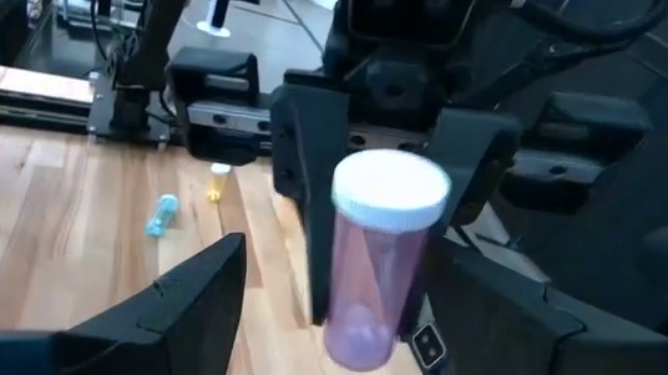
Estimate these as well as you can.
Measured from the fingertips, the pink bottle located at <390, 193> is 2 cm away.
